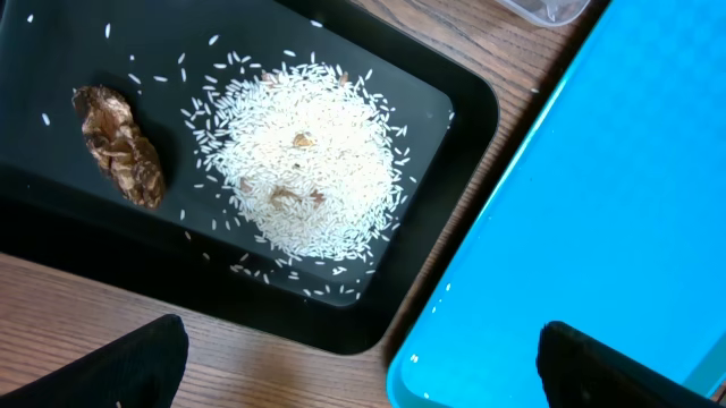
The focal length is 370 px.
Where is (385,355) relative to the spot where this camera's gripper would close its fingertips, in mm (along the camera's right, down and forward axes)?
(17, 84, 192)

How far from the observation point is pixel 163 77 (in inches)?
8.10

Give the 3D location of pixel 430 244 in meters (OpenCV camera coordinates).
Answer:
(0.040, 0.024, 0.226)

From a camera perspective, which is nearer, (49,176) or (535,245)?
(49,176)

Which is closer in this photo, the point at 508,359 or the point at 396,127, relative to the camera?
the point at 396,127

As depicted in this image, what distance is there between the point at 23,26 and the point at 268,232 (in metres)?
0.167

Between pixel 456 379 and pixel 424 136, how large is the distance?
20.3 cm

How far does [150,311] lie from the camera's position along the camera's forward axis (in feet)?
0.810

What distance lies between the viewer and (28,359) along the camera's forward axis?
9.61 inches

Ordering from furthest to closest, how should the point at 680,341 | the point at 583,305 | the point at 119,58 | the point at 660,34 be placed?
the point at 680,341
the point at 583,305
the point at 660,34
the point at 119,58

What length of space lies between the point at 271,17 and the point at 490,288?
23.8 centimetres

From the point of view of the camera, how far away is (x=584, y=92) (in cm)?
24.5

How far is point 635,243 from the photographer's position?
0.289 m

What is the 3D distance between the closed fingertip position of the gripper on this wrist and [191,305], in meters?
0.150

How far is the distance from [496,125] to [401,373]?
201 millimetres

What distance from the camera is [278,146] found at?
0.728 ft

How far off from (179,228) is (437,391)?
9.33 inches

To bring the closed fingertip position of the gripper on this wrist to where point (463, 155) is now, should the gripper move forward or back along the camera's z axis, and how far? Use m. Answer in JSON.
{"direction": "forward", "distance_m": 0.130}

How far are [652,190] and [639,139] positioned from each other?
0.147ft

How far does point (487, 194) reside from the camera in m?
0.260

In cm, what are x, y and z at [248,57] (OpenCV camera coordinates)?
(-6.6, -8.4, 20.9)

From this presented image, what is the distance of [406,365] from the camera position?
11.42 inches

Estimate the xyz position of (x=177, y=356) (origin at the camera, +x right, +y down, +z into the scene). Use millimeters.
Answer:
(-46, 38, 91)

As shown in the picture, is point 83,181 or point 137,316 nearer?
point 83,181

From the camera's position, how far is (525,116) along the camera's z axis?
0.816 feet

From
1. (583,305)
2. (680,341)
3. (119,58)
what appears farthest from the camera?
(680,341)

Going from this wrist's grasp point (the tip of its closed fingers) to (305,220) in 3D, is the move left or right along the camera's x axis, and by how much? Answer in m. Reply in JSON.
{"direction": "left", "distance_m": 0.037}
